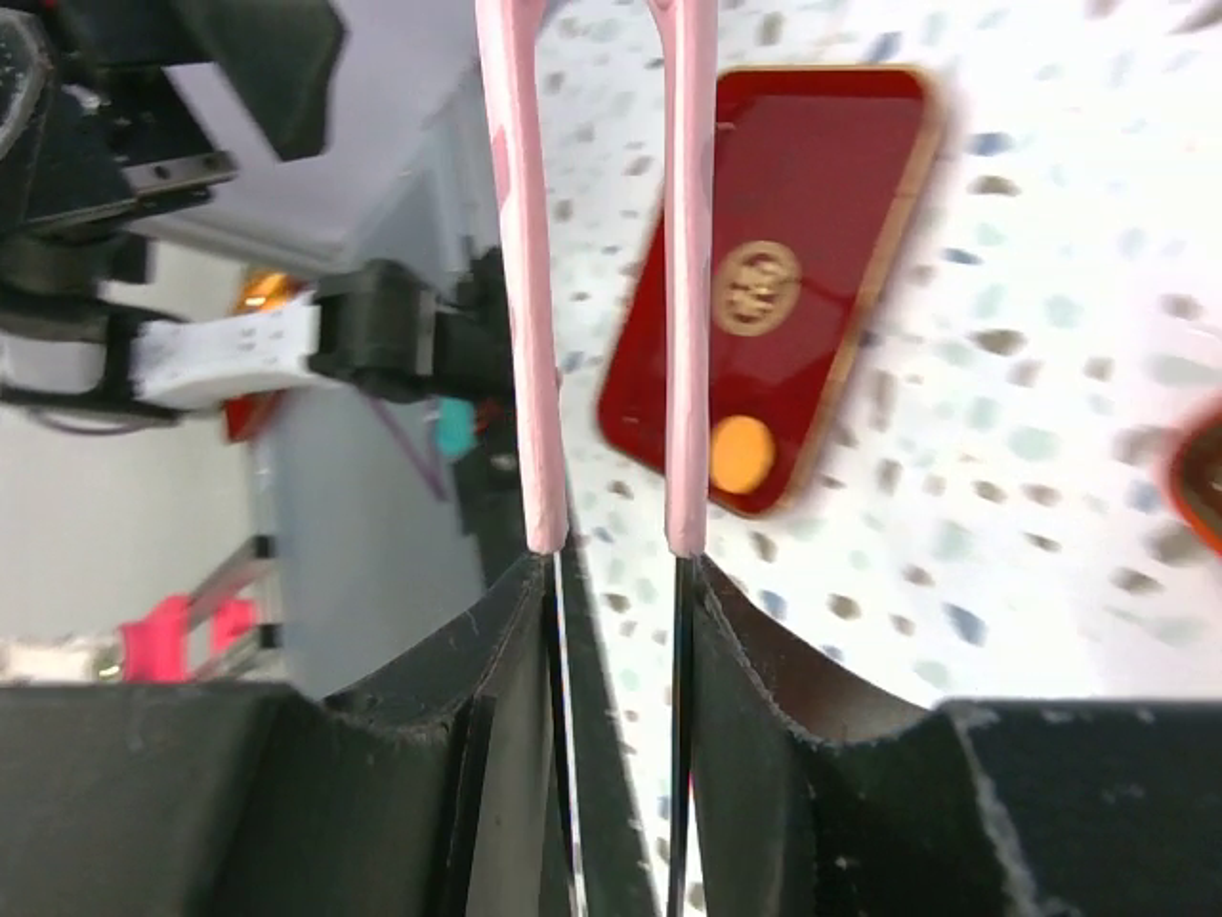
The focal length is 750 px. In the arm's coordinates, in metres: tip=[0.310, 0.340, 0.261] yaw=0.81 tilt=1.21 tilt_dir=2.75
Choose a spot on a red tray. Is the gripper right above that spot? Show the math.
Red tray: at (825, 151)
Going straight down, the gripper lands at: (1023, 586)
Error right in the picture ≈ -0.077 m
Error up in the picture ≈ 0.239 m
Picture right, in the arm's axes = (cos(yaw), sin(yaw)) = (cos(0.81), sin(0.81)) = (0.689, 0.724)
Picture up, in the arm's axes = (-sin(yaw), cos(yaw)) = (-0.724, 0.689)
Move = error right * picture right + error up * picture up = -0.077 * (0.689, 0.724) + 0.239 * (-0.724, 0.689) = (-0.226, 0.109) m
Target = tip + move = (0.310, 0.340) + (-0.226, 0.109) = (0.084, 0.449) m
Length of the move = sqrt((-0.226)^2 + 0.109^2) = 0.251 m
Lined up (within 0.02 m)? 0.251 >= 0.02, so no
